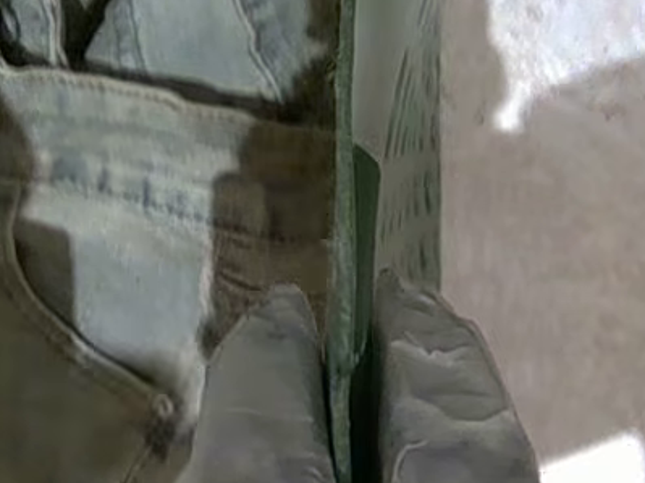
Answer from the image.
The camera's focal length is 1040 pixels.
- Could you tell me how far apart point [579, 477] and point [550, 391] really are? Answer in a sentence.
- Going straight from point [579, 477] to point [550, 391] covers 4.0 cm.
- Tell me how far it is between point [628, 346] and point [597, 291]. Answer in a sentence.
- From point [628, 346] to point [597, 291] it is 2.8 cm.
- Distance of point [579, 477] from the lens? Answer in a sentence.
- The camera is separated from point [579, 477] by 46.5 cm.
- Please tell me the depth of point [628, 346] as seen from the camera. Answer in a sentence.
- Point [628, 346] lies at roughly 47.0 cm from the camera.
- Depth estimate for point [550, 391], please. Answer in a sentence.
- The camera is separated from point [550, 391] by 46.9 cm.
